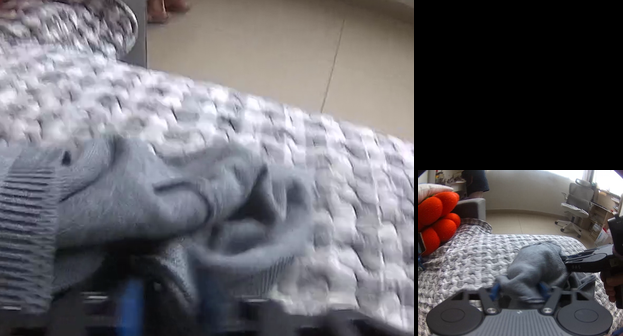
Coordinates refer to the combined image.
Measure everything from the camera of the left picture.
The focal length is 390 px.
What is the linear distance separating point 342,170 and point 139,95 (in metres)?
0.170

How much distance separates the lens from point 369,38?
1.459 meters

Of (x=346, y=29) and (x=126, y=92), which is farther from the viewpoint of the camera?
(x=346, y=29)

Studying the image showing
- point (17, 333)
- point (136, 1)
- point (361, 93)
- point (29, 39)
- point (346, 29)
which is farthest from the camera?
point (346, 29)

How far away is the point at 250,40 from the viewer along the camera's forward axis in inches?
52.21

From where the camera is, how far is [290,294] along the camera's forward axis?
0.611ft

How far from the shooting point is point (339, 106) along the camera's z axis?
108.8 centimetres

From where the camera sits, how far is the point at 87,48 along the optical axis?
517 mm

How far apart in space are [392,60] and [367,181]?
1.320 meters

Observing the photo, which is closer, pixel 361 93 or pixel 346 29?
pixel 361 93

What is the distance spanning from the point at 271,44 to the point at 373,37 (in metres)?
0.513

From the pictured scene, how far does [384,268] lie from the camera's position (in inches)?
8.37

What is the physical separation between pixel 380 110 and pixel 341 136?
912mm

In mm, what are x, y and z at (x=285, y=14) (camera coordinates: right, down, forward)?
(335, -635, 1528)

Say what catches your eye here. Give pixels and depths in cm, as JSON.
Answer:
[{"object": "ribbed cuff", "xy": [21, 235], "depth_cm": 11.8}]

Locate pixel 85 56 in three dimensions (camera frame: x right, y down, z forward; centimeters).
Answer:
(-12.4, -11.7, 38.3)

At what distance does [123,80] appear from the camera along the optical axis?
334mm

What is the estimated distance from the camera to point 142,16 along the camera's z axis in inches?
27.77
